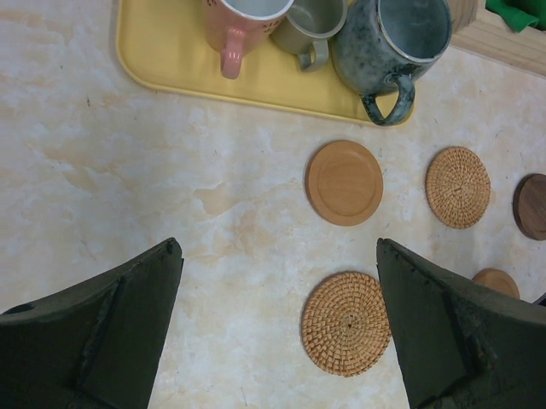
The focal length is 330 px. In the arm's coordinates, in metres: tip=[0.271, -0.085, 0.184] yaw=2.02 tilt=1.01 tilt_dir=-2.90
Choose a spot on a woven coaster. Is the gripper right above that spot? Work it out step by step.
Woven coaster: at (345, 330)
Spot straight below the gripper: (224, 243)
Gap right in the picture ≈ 0.127 m
Gap up in the picture ≈ -0.090 m
Picture right, in the arm's axes = (cos(yaw), sin(yaw)) = (cos(2.02), sin(2.02)) = (-0.434, 0.901)
Picture up, in the arm's axes = (-sin(yaw), cos(yaw)) = (-0.901, -0.434)
Move = gap right × picture right + gap up × picture up = 0.127 × (-0.434, 0.901) + (-0.090) × (-0.901, -0.434) = (0.026, 0.153) m
Goal = tip + move = (0.271, -0.085) + (0.026, 0.153) = (0.297, 0.068) m
Distance to move = √(0.026² + 0.153²) = 0.155 m
Lined up (within 0.02 m)? 0.155 ≥ 0.02, so no
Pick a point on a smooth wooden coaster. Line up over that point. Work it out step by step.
Smooth wooden coaster: at (344, 178)
Spot straight below the gripper: (224, 243)
Gap right in the picture ≈ 0.123 m
Gap up in the picture ≈ 0.067 m
Picture right, in the arm's axes = (cos(yaw), sin(yaw)) = (cos(2.02), sin(2.02)) = (-0.434, 0.901)
Picture up, in the arm's axes = (-sin(yaw), cos(yaw)) = (-0.901, -0.434)
Move = gap right × picture right + gap up × picture up = 0.123 × (-0.434, 0.901) + 0.067 × (-0.901, -0.434) = (-0.114, 0.082) m
Goal = tip + move = (0.271, -0.085) + (-0.114, 0.082) = (0.157, -0.003) m
Distance to move = √((-0.114)² + 0.082²) = 0.140 m
Lined up already (within 0.02 m)? 0.140 ≥ 0.02, so no
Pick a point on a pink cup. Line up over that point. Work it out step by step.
Pink cup: at (240, 25)
Spot straight below the gripper: (224, 243)
Gap right in the picture ≈ -0.005 m (measured in the arm's xy plane; from this camera angle, the point appears right of the landing spot)
Gap up in the picture ≈ 0.159 m
Picture right, in the arm's axes = (cos(yaw), sin(yaw)) = (cos(2.02), sin(2.02)) = (-0.434, 0.901)
Picture up, in the arm's axes = (-sin(yaw), cos(yaw)) = (-0.901, -0.434)
Move = gap right × picture right + gap up × picture up = -0.005 × (-0.434, 0.901) + 0.159 × (-0.901, -0.434) = (-0.141, -0.074) m
Goal = tip + move = (0.271, -0.085) + (-0.141, -0.074) = (0.130, -0.159) m
Distance to move = √((-0.141)² + (-0.074)²) = 0.159 m
Lined up already (within 0.02 m)? 0.159 ≥ 0.02, so no
